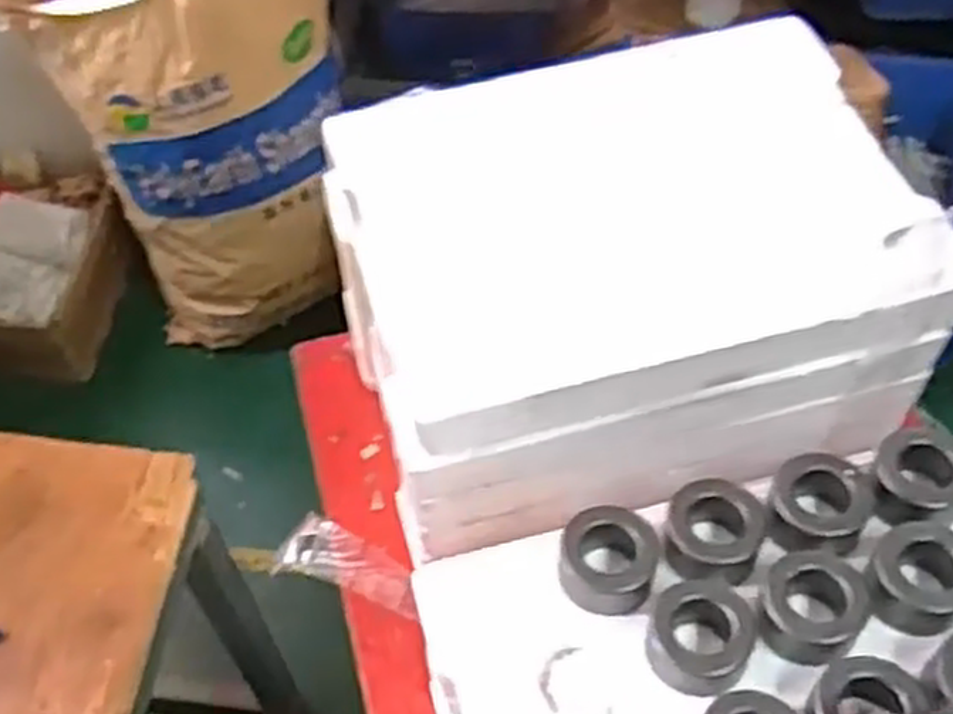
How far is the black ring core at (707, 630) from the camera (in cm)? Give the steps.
Endpoints: (702, 579), (702, 697)
Actual size ≈ 7.1 cm
Size in the image = 697 − 579 = 118 px
Focal length ≈ 1060 px
Distance from the camera = focal length × actual size ÷ size in the image = 1060 × 7.1 ÷ 118 = 63.8 cm
